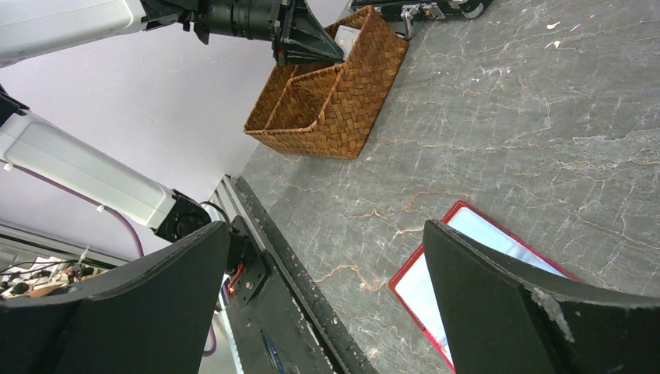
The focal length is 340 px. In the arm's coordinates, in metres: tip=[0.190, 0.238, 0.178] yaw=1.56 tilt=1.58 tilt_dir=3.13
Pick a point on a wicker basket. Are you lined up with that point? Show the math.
Wicker basket: pixel (314, 89)
Going straight down, the gripper lands at: (492, 317)
Error right in the picture ≈ -0.144 m
Error up in the picture ≈ 0.371 m
Picture right, in the arm's axes = (cos(yaw), sin(yaw)) = (cos(1.56), sin(1.56)) = (0.011, 1.000)
Picture up, in the arm's axes = (-sin(yaw), cos(yaw)) = (-1.000, 0.011)
Move = error right × picture right + error up × picture up = -0.144 × (0.011, 1.000) + 0.371 × (-1.000, 0.011) = (-0.373, -0.140) m
Target = tip + move = (0.190, 0.238) + (-0.373, -0.140) = (-0.183, 0.098) m
Distance to move = √((-0.373)² + (-0.140)²) = 0.398 m
Lined up (within 0.02 m)? 0.398 ≥ 0.02, so no
